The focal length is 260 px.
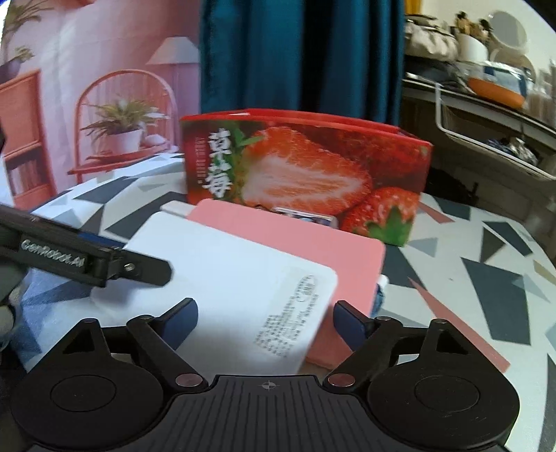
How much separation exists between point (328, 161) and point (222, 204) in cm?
12.1

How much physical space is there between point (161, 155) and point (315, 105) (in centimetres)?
41.8

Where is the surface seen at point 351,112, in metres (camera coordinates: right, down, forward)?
(0.177, -0.273, 0.473)

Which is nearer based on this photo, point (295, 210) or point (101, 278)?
point (101, 278)

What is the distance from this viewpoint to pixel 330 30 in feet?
1.280

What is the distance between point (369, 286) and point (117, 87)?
1013 mm

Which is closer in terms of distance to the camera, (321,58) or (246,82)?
(321,58)

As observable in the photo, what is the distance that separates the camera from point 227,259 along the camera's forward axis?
18.5cm

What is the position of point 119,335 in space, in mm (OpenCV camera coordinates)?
(-52, 33, 78)

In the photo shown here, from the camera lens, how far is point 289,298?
0.161 metres

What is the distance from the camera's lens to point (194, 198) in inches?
13.77

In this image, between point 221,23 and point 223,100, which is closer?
point 221,23

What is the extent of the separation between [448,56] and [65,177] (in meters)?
1.294

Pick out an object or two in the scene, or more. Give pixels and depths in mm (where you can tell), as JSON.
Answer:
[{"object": "dark side table", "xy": [487, 101]}, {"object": "open red strawberry carton", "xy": [313, 167], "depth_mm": 275}, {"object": "flat white box", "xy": [226, 264], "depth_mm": 183}, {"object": "flat pink box", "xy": [306, 240], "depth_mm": 203}]

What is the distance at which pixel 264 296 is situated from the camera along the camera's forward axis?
0.164 meters

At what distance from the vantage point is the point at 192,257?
0.192m

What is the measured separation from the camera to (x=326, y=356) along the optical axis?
14.8 cm

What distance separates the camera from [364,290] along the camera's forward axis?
172 millimetres
